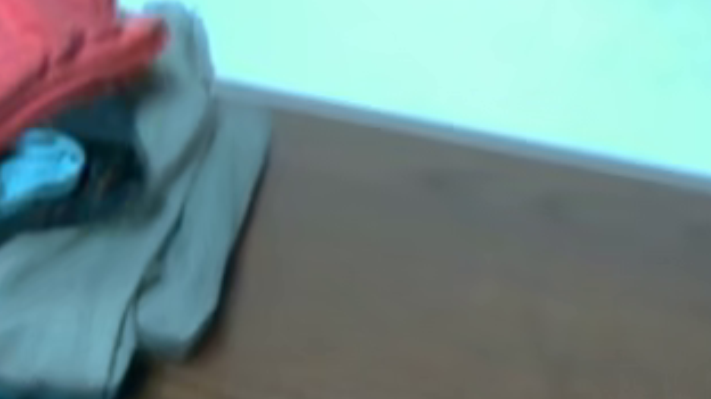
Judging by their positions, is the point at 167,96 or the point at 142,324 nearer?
the point at 142,324

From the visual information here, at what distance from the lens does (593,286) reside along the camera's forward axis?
451 millimetres

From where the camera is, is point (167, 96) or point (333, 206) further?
point (333, 206)

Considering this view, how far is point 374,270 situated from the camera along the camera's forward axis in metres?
0.444

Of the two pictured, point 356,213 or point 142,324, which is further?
point 356,213

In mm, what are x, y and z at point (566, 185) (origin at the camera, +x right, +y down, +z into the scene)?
(165, -11, 563)

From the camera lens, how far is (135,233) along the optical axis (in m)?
0.360

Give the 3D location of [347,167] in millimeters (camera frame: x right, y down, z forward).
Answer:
(-4, -23, 550)

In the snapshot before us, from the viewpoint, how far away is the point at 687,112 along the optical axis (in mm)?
570

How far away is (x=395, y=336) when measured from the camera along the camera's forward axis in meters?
0.395

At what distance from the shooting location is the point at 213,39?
0.628 meters

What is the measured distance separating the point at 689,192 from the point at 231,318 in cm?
38.7

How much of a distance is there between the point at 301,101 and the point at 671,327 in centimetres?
35.3

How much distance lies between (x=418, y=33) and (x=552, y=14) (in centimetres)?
10.6

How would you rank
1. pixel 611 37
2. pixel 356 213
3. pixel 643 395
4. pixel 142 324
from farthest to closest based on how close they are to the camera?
pixel 611 37 → pixel 356 213 → pixel 643 395 → pixel 142 324

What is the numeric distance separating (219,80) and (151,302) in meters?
0.346

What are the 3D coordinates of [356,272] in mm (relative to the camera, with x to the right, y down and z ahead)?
(2, 43, 440)

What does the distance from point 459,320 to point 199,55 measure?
257mm

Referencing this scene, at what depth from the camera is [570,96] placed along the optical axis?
23.04 inches

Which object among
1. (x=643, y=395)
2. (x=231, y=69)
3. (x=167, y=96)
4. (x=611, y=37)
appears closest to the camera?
(x=643, y=395)

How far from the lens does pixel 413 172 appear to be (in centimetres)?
55.4

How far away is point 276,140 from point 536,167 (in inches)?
8.05

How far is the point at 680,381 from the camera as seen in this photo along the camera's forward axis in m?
0.382
